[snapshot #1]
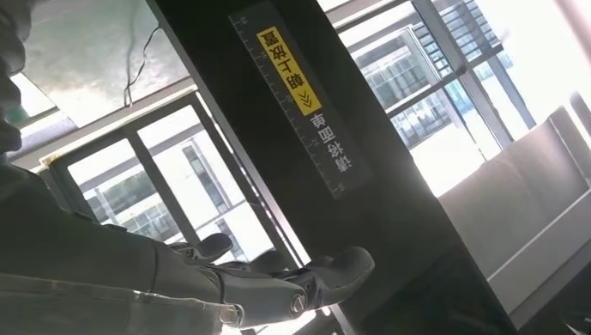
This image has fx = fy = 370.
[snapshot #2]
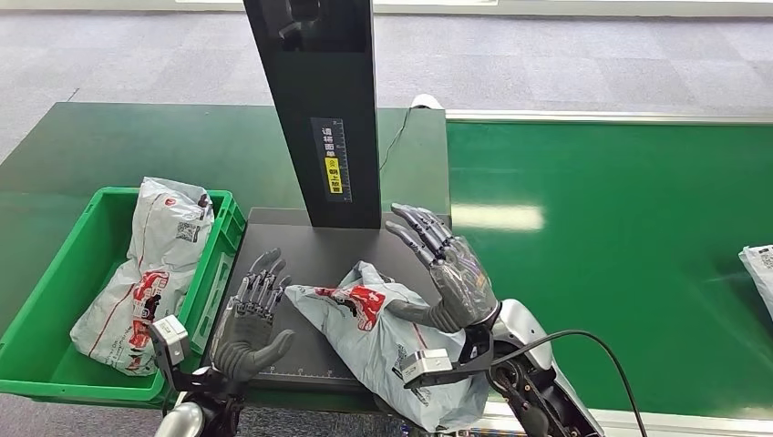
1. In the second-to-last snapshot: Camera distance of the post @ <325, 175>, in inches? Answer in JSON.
{"answer_in": 14.2}
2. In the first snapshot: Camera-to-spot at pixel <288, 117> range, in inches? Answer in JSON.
{"answer_in": 14.2}
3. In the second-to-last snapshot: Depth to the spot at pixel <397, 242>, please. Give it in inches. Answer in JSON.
{"answer_in": 14.5}
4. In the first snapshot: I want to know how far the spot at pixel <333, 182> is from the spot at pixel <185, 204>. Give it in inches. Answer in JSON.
{"answer_in": 105.6}
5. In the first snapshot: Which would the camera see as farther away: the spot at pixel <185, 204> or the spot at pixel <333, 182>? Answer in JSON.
{"answer": "spot at pixel <185, 204>"}
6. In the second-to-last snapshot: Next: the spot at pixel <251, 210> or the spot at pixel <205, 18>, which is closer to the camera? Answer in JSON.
{"answer": "spot at pixel <205, 18>"}
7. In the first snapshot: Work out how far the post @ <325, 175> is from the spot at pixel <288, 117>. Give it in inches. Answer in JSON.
{"answer_in": 2.6}
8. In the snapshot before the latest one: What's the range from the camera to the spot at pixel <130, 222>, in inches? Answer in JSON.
{"answer_in": 106.8}
